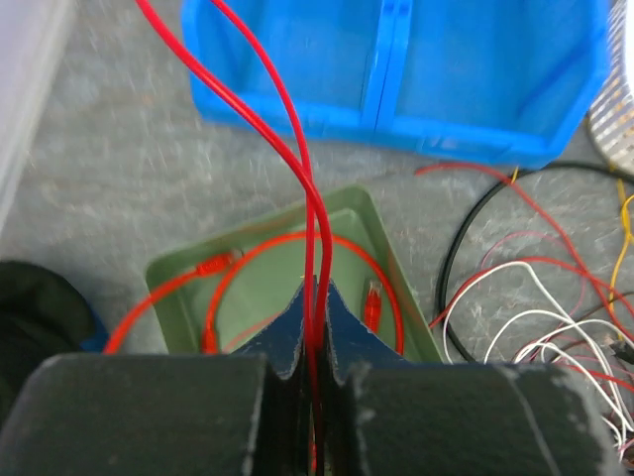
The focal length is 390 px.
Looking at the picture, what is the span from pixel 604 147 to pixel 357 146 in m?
0.229

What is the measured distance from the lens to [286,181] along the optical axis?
1.197 feet

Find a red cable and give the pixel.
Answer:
(310, 198)

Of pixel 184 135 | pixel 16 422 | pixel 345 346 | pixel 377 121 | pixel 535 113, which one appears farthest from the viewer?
pixel 184 135

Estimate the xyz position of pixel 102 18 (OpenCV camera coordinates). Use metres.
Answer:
(-0.231, -0.232, 0.402)

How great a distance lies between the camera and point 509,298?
342 mm

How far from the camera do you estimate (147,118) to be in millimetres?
377

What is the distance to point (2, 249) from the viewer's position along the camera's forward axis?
13.75 inches

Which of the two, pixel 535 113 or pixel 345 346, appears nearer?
pixel 345 346

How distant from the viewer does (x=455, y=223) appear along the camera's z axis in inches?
14.05

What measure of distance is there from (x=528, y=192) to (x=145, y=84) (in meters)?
0.389

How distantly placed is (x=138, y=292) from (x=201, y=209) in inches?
3.61

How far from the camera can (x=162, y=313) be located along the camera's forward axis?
0.291 metres

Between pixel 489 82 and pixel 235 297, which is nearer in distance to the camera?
pixel 235 297

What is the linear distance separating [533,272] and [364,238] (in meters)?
0.153

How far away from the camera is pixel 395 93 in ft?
0.961

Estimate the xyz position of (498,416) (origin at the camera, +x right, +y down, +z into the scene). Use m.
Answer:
(0.014, 0.014, 0.030)

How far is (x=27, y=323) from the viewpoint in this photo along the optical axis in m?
0.260
